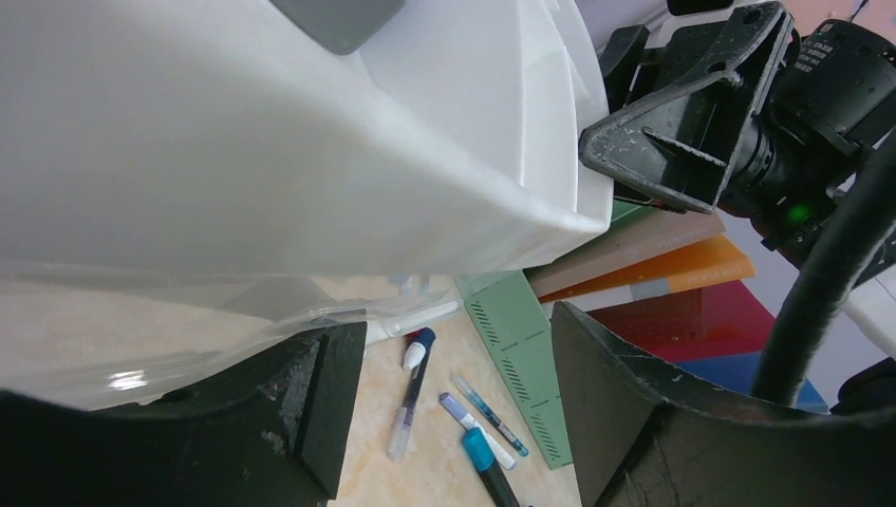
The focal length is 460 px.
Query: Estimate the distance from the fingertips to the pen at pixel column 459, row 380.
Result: 0.357 m
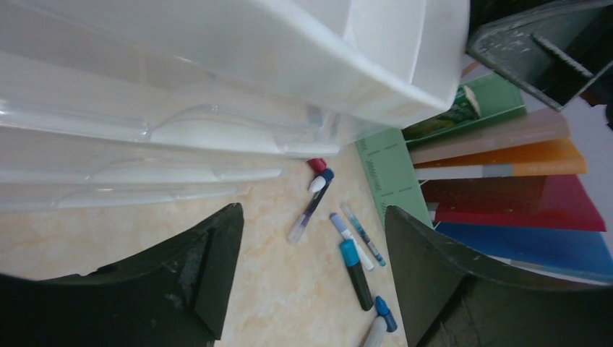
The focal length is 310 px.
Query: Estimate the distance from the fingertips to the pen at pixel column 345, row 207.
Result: 0.360 m
